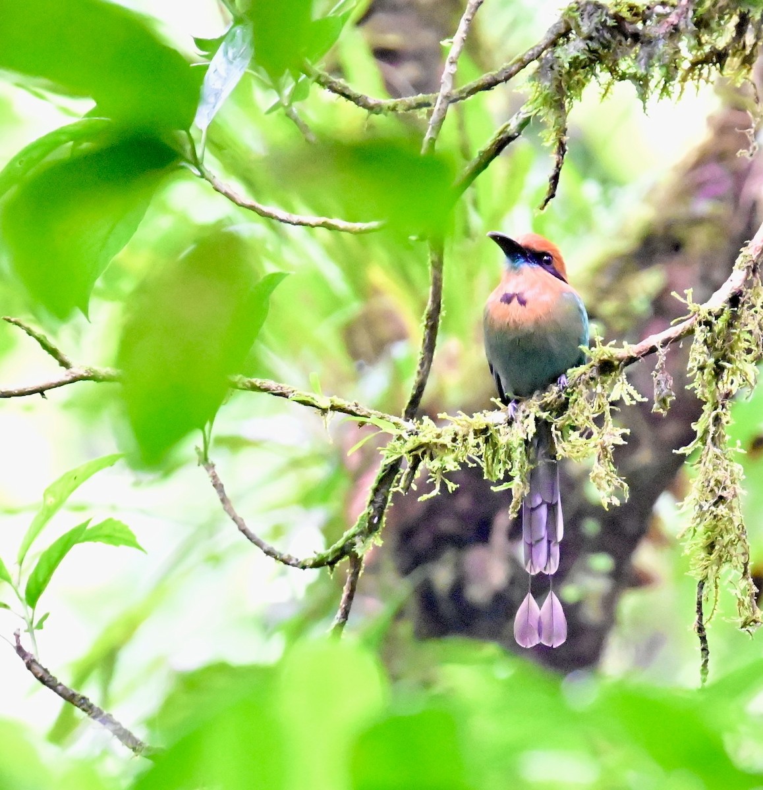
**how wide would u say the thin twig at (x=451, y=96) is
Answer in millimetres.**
10

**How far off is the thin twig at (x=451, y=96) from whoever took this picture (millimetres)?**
883

